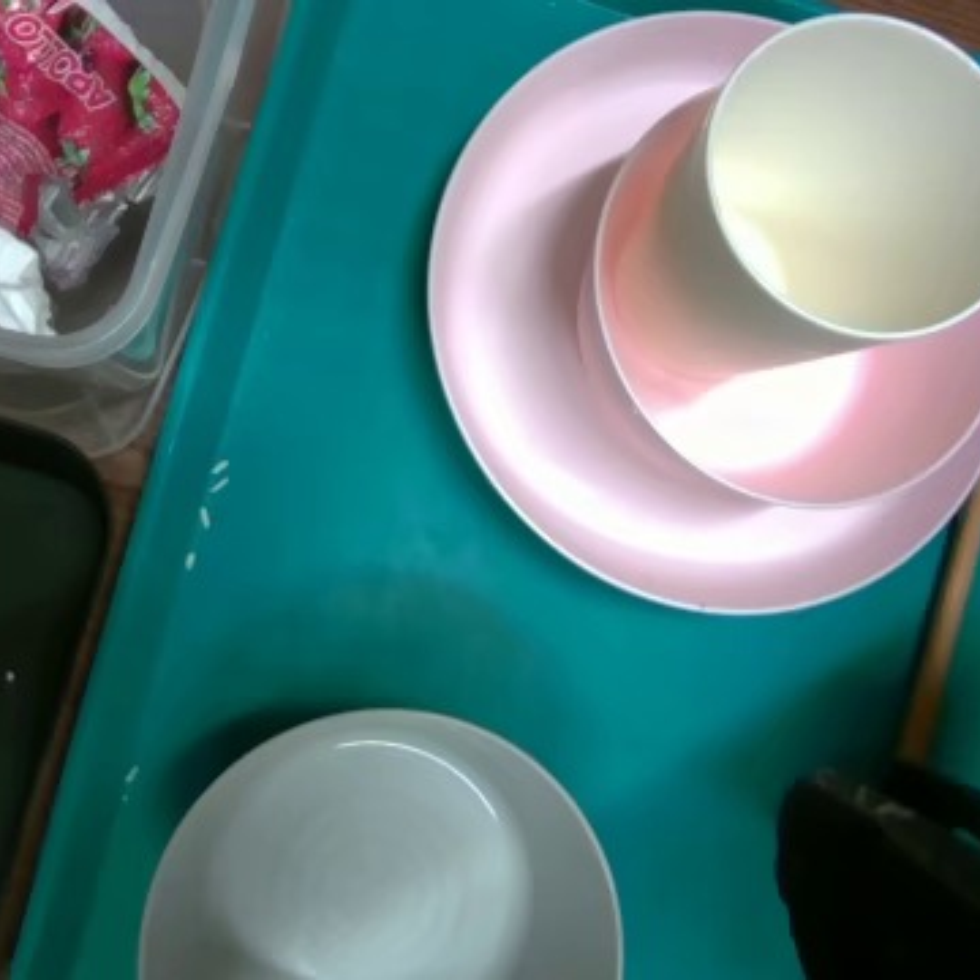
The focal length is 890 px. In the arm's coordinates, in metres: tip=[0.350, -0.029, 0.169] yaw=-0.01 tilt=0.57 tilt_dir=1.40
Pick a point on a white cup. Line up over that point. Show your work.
White cup: at (853, 189)
Going straight down, the gripper lands at: (298, 662)
Gap right in the image ≈ 0.137 m
Gap up in the image ≈ 0.126 m
Image right, in the arm's axes = (cos(yaw), sin(yaw)) = (cos(-0.01), sin(-0.01)) = (1.000, -0.010)
Image up, in the arm's axes = (-sin(yaw), cos(yaw)) = (0.010, 1.000)
Move = gap right × image right + gap up × image up = 0.137 × (1.000, -0.010) + 0.126 × (0.010, 1.000) = (0.138, 0.125) m
Goal = tip + move = (0.350, -0.029) + (0.138, 0.125) = (0.488, 0.096) m
Length of the move = √(0.138² + 0.125²) = 0.186 m
Lined up before the move (within 0.02 m)? 0.186 ≥ 0.02, so no
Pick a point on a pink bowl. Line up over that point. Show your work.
Pink bowl: at (823, 434)
Going straight down, the gripper lands at: (298, 662)
Gap right in the image ≈ 0.164 m
Gap up in the image ≈ 0.073 m
Image right, in the arm's axes = (cos(yaw), sin(yaw)) = (cos(-0.01), sin(-0.01)) = (1.000, -0.010)
Image up, in the arm's axes = (-sin(yaw), cos(yaw)) = (0.010, 1.000)
Move = gap right × image right + gap up × image up = 0.164 × (1.000, -0.010) + 0.073 × (0.010, 1.000) = (0.165, 0.071) m
Goal = tip + move = (0.350, -0.029) + (0.165, 0.071) = (0.515, 0.042) m
Length of the move = √(0.165² + 0.071²) = 0.180 m
Lined up before the move (within 0.02 m)? 0.180 ≥ 0.02, so no
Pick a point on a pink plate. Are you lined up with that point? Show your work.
Pink plate: at (714, 553)
Going straight down, the gripper lands at: (298, 662)
Gap right in the image ≈ 0.127 m
Gap up in the image ≈ 0.034 m
Image right, in the arm's axes = (cos(yaw), sin(yaw)) = (cos(-0.01), sin(-0.01)) = (1.000, -0.010)
Image up, in the arm's axes = (-sin(yaw), cos(yaw)) = (0.010, 1.000)
Move = gap right × image right + gap up × image up = 0.127 × (1.000, -0.010) + 0.034 × (0.010, 1.000) = (0.127, 0.033) m
Goal = tip + move = (0.350, -0.029) + (0.127, 0.033) = (0.477, 0.004) m
Length of the move = √(0.127² + 0.033²) = 0.131 m
Lined up (within 0.02 m)? 0.131 ≥ 0.02, so no
